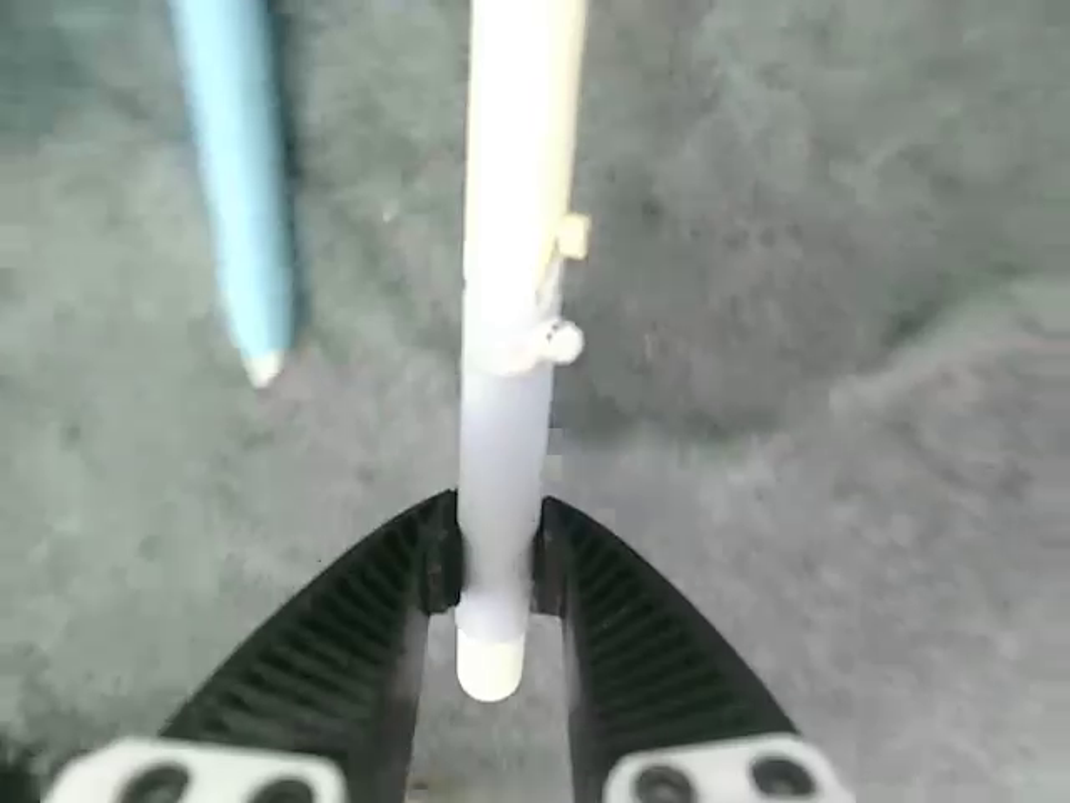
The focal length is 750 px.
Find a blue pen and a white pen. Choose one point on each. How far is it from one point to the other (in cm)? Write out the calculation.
Blue pen: pixel (234, 168), depth ≈ 13.2 cm
White pen: pixel (520, 253), depth ≈ 9.7 cm
Offset across the image ≈ 5.5 cm
Depth offset = 13.2 - 9.7 = 3.5 cm
Total distance = √(offset across the image² + depth offset²) = √(5.5² + 3.5²) = 6.5 cm
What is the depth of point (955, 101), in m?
0.130
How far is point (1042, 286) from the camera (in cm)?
14.6
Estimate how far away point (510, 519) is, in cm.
12.1
